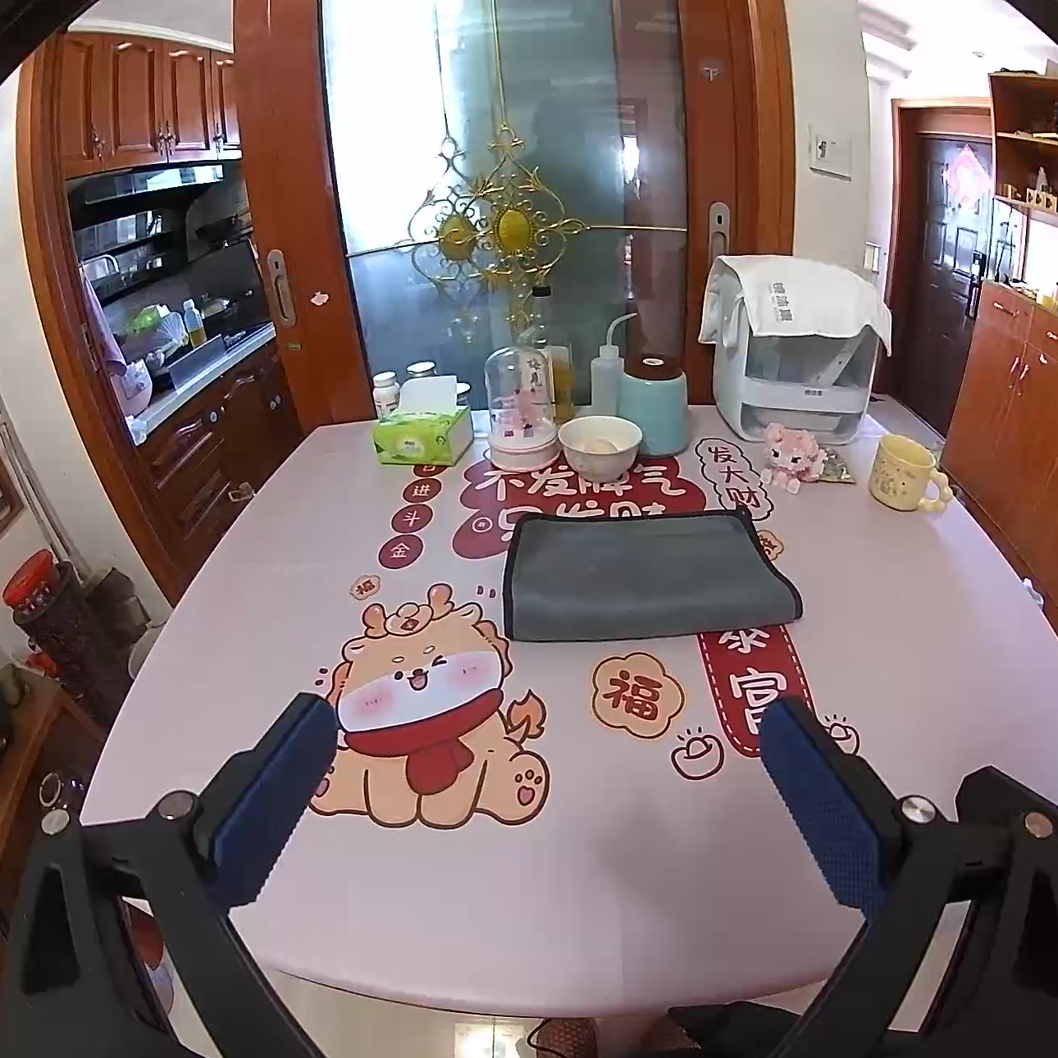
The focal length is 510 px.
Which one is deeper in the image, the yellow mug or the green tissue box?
The green tissue box
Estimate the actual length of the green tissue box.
0.154 m
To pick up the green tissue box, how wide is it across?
0.078 m
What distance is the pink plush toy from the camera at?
0.627 m
